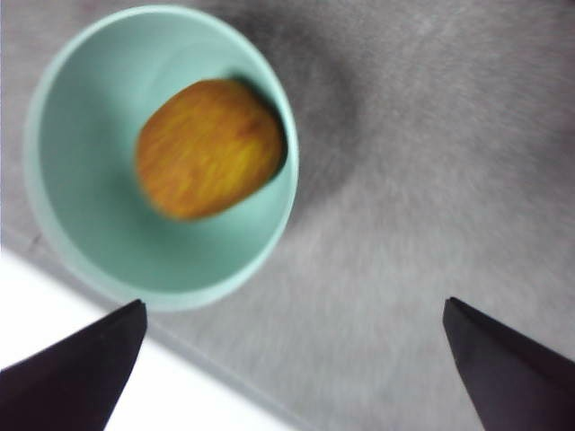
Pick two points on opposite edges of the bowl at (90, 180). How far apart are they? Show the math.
Physical span ≈ 11.9 cm
Edge pixels: (24, 158), (297, 158)
Span in pixels = 297 − 24 = 273 px
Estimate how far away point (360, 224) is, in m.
0.21
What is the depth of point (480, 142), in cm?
19.2
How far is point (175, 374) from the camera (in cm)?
25.0
